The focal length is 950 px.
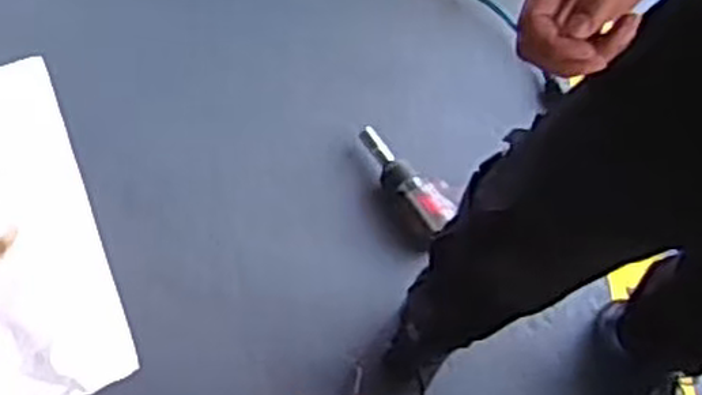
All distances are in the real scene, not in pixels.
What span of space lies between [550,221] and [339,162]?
683mm

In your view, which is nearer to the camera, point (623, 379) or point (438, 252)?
point (438, 252)

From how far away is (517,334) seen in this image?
1620mm

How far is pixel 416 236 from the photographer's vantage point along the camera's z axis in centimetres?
160.3

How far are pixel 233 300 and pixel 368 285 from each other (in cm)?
22.5

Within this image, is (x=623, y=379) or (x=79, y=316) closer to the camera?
(x=79, y=316)

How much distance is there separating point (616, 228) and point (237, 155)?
83.6cm

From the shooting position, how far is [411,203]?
163.0 centimetres

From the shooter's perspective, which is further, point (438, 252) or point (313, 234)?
point (313, 234)

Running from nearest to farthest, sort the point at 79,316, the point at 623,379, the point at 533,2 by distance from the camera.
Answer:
the point at 79,316
the point at 533,2
the point at 623,379

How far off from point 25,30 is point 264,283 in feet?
2.22

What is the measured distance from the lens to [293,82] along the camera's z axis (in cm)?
177.0

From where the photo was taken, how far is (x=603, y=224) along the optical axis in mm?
1016

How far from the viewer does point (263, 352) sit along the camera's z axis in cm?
157.1

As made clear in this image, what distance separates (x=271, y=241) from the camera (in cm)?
163.5

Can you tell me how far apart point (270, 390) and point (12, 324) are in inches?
48.65

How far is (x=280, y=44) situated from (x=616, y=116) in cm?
98.9

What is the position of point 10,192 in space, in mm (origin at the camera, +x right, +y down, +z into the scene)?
(-126, -1, 339)

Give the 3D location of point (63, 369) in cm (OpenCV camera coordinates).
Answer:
(-10.8, 6.5, 35.1)

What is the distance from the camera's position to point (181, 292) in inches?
62.64

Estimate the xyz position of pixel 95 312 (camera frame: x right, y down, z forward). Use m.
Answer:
(-0.098, 0.044, 0.358)

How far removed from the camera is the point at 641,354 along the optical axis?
1.53m

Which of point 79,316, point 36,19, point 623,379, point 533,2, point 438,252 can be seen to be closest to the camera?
point 79,316
